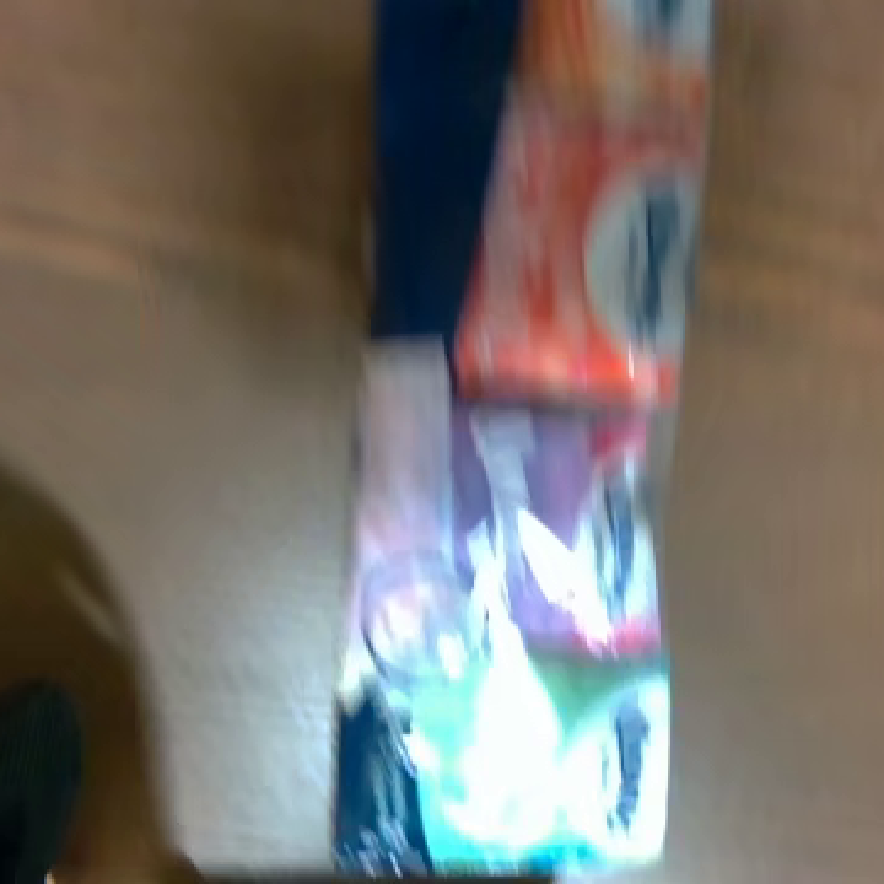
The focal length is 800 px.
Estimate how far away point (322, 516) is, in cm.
22.0
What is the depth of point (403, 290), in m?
0.15
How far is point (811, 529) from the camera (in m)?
0.23
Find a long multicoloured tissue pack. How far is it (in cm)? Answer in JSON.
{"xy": [502, 696], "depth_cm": 16.3}
